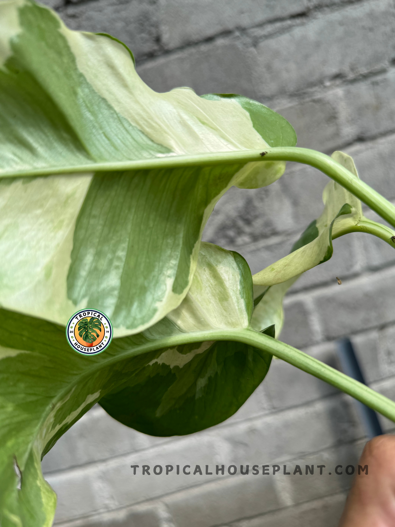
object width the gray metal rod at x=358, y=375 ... 1.5 centimetres
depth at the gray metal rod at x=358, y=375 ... 35.8 centimetres
